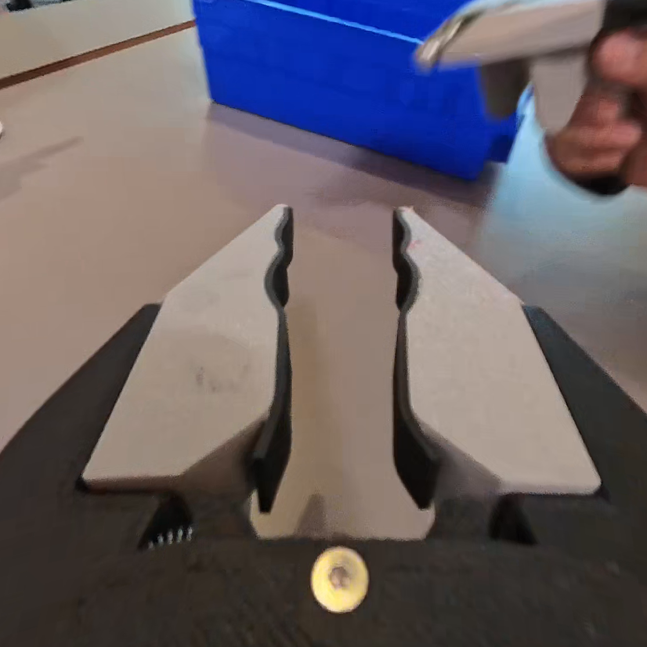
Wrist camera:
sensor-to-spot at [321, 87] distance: 0.37 meters
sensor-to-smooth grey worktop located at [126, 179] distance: 0.33 meters
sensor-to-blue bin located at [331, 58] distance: 0.34 meters
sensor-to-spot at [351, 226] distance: 0.32 meters
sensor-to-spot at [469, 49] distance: 0.16 meters
